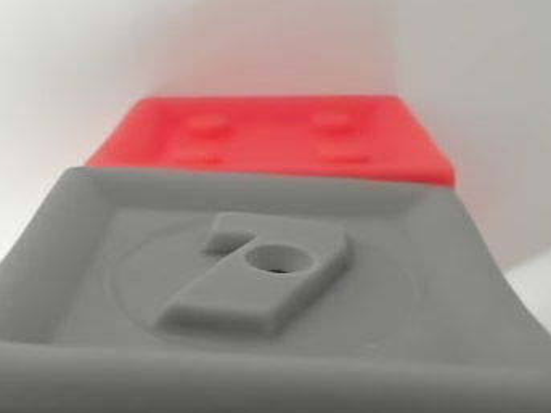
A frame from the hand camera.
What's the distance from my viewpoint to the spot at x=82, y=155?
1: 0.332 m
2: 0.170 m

2

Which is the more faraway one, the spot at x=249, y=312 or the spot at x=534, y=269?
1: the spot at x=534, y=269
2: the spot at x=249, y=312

1

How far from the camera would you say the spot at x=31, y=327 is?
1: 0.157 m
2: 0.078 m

2

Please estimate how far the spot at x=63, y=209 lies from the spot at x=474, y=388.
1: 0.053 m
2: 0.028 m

1

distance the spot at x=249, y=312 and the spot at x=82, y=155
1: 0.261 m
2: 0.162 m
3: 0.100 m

3

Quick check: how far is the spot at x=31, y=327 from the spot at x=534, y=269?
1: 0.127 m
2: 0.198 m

1

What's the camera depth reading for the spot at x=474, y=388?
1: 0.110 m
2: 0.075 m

2

